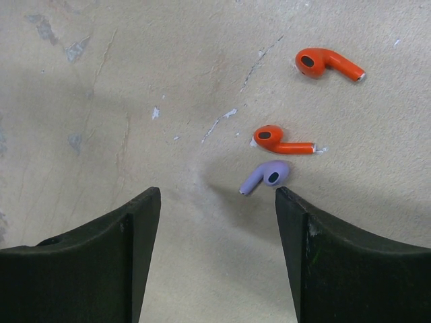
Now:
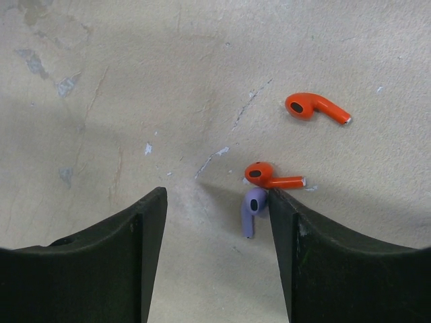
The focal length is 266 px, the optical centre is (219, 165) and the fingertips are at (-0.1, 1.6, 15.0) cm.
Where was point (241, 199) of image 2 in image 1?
[248, 163]
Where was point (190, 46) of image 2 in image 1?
[199, 4]
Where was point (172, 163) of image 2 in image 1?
[179, 127]
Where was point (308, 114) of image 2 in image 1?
[319, 70]
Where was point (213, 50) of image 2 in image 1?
[222, 7]
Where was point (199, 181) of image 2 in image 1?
[206, 145]
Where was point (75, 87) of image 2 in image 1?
[84, 52]
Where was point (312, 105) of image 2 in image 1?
[324, 60]
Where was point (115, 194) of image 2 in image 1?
[122, 160]
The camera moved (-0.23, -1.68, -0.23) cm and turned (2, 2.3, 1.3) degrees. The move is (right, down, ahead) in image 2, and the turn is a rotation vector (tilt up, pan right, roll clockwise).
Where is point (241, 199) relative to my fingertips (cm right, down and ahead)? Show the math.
Match in image 1: (248, 163)
Lens distortion: small
With the camera's turn undone = (248, 163) rotated by (-2, -2.3, -1.3) degrees = (237, 172)
Disparity in y = 172 - 199 = -27 px
Pixels from centre = 172 - 165 = 7 px
Depth = (focal length * move down - pixels from centre * move ahead) / disparity = (266 * (-1.68) - 7 * (-0.23)) / (-27) = (-446.88 - (-1.61)) / (-27) = -445.27 / (-27) = 16.5 cm
Right of the camera = (x - centre x) * depth / focal length = (241 - 219) * 16.5 / 266 = 1.4 cm
Down from the camera = (y - centre y) * depth / focal length = (199 - 165) * 16.5 / 266 = 2.1 cm
From the fingertips = (right, down, depth) - fingertips = (1.4, 2.1, 16.5) - (-0.1, 1.6, 15.0) = (1.5, 0.5, 1.5) cm
Would closing now pinch that exact spot? maybe
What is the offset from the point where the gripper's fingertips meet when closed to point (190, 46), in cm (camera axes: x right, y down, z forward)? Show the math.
Match in image 1: (199, 4)
Lens distortion: small
With the camera's turn undone = (199, 4) rotated by (-2, -2.3, -1.3) degrees = (185, 16)
Disparity in y = 16 - 46 = -30 px
Pixels from centre = 16 - 165 = -149 px
Depth = (focal length * move down - pixels from centre * move ahead) / disparity = (266 * (-1.68) - (-149) * (-0.23)) / (-30) = (-446.88 - 34.27) / (-30) = -481.15 / (-30) = 16.0 cm
Right of the camera = (x - centre x) * depth / focal length = (190 - 219) * 16.0 / 266 = -1.7 cm
Down from the camera = (y - centre y) * depth / focal length = (46 - 165) * 16.0 / 266 = -7.2 cm
From the fingertips = (right, down, depth) - fingertips = (-1.7, -7.2, 16.0) - (-0.1, 1.6, 15.0) = (-1.6, -8.8, 1.0) cm
Would closing now pinch that exact spot? no
